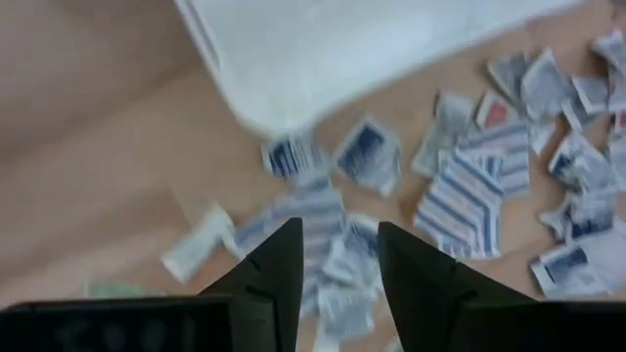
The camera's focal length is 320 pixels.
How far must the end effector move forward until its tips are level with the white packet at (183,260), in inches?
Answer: 3.6 in forward.
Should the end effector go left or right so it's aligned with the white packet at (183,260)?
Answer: Looks like left.
